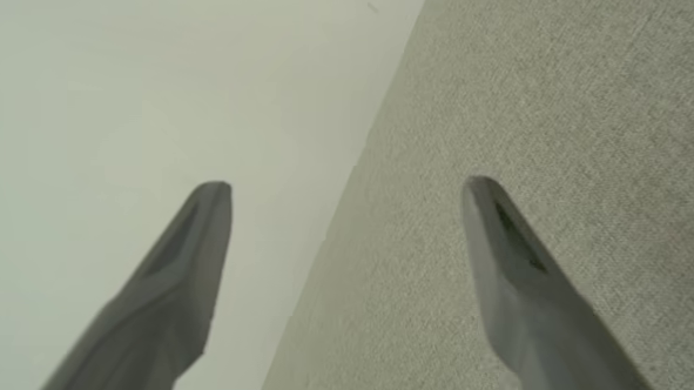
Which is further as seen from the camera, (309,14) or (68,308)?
(68,308)

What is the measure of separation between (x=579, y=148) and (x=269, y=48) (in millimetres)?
475

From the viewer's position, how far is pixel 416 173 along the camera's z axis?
0.340m

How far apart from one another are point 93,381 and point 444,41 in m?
0.318

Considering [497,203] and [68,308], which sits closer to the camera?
[497,203]

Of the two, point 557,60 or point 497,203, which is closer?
point 497,203

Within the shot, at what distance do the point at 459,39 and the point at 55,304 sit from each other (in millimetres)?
740

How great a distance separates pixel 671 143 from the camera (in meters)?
0.167

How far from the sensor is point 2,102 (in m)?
0.646

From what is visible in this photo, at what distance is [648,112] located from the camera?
0.177 meters

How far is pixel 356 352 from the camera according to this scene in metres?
0.373

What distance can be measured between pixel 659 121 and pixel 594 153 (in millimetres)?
27

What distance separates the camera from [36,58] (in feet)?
2.027

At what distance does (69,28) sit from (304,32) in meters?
0.243

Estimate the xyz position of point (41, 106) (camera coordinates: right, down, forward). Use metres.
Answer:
(-0.340, -0.100, 0.652)

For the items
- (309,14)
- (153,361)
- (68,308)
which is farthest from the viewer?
(68,308)

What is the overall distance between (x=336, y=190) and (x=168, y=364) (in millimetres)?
656

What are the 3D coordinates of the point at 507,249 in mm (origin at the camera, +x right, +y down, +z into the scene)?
(27, 9, 95)

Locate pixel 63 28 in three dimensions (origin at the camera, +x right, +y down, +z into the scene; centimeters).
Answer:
(-29.2, -17.3, 60.1)

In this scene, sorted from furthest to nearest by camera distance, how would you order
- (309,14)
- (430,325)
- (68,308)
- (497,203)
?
(68,308), (309,14), (430,325), (497,203)

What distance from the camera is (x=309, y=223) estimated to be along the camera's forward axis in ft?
2.526

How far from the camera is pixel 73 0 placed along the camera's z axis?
583mm

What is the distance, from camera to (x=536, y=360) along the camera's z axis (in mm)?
78
